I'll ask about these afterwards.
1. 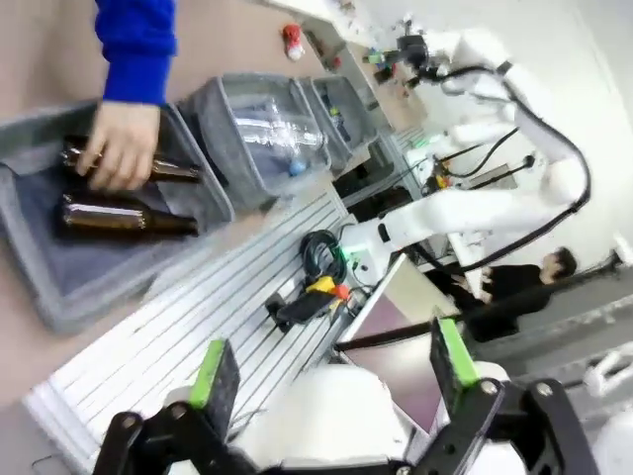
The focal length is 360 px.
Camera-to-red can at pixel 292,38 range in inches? 37.2
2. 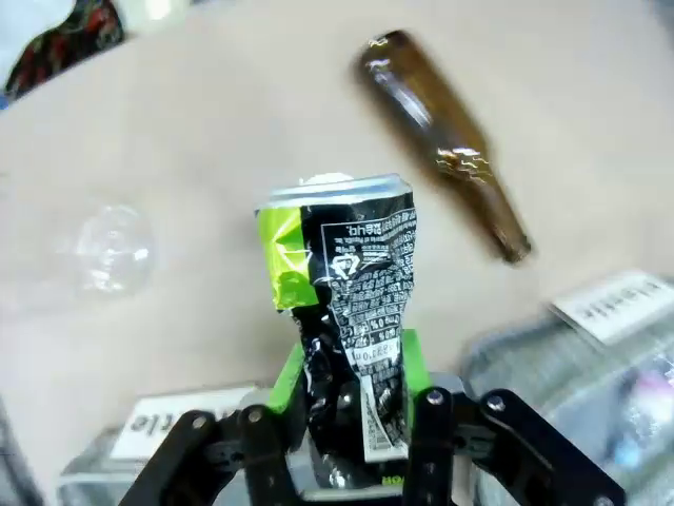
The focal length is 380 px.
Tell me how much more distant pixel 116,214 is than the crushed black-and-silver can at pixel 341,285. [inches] 6.6
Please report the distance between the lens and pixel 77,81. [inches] 10.9
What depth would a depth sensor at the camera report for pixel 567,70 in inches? 11.4
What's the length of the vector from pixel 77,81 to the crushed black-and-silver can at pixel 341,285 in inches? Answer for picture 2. 13.7
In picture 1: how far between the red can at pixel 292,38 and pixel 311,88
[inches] 11.0
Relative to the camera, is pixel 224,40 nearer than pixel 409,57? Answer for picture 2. No
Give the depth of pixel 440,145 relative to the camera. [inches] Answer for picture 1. 79.8
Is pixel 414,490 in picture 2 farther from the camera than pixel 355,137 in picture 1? No
